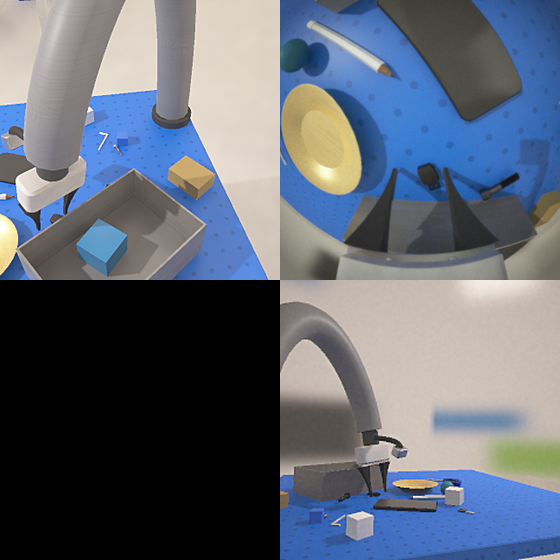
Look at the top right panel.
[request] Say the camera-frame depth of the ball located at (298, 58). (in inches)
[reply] From where the picture was taken, the ball located at (298, 58) is about 2.9 in away.
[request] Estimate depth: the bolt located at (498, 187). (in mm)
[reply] Along the camera's viewing axis, the bolt located at (498, 187) is 128 mm out.
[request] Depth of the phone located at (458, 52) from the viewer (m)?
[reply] From where the picture was taken, the phone located at (458, 52) is about 0.083 m away.
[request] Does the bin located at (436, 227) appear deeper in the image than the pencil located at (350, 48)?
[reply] yes
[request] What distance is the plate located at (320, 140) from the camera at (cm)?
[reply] The depth of the plate located at (320, 140) is 12.9 cm.
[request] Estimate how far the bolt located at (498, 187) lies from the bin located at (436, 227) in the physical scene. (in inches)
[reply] The real-world distance between the bin located at (436, 227) and the bolt located at (498, 187) is approximately 3.3 in.
